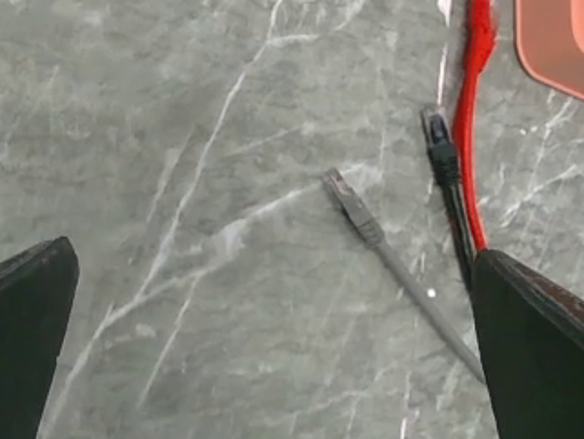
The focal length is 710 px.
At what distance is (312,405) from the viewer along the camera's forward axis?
1.103 ft

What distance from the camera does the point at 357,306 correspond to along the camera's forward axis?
1.158 ft

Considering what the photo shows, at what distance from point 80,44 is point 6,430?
0.201 m

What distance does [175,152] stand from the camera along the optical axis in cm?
30.6

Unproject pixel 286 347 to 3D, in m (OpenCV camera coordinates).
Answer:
(-0.002, 0.058, 0.330)

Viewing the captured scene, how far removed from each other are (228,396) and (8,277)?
0.676 feet

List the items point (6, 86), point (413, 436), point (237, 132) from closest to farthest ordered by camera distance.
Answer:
point (6, 86) < point (237, 132) < point (413, 436)

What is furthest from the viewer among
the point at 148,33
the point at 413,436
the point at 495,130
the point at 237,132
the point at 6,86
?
the point at 495,130

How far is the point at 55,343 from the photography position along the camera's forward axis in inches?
5.62

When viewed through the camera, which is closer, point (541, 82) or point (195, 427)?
point (195, 427)

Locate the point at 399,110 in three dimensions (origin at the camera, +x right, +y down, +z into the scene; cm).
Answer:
(5.7, -5.8, 37.4)

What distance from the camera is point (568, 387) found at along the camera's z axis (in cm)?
9.6

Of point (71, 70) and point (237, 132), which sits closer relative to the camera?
point (71, 70)

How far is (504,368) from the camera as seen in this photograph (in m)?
0.126

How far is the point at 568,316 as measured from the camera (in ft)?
0.341

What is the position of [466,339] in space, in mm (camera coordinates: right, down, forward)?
(95, 65, 391)

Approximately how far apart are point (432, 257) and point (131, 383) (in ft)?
0.560

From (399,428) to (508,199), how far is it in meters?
0.146

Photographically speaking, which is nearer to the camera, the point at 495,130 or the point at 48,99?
the point at 48,99

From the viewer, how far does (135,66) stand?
29.8 centimetres

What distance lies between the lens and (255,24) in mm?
330

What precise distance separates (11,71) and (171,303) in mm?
113
